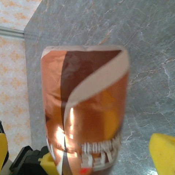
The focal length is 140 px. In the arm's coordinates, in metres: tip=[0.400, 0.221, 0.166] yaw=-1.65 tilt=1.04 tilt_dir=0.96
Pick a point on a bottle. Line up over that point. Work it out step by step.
Bottle: at (87, 109)
Where the gripper would land: (78, 139)
Offset right in the picture ≈ 0.015 m
Offset up in the picture ≈ 0.022 m
Picture right, in the arm's axes = (cos(yaw), sin(yaw)) = (cos(-1.65), sin(-1.65)) = (-0.079, -0.997)
Picture up, in the arm's axes = (-sin(yaw), cos(yaw)) = (0.997, -0.079)
Move = offset right × picture right + offset up × picture up = 0.015 × (-0.079, -0.997) + 0.022 × (0.997, -0.079) = (0.021, -0.017) m
New position = tip + move = (0.400, 0.221) + (0.021, -0.017) = (0.421, 0.204) m
Length of the move = √(0.021² + (-0.017)²) = 0.027 m
Lined up already (within 0.02 m)? 0.027 ≥ 0.02, so no
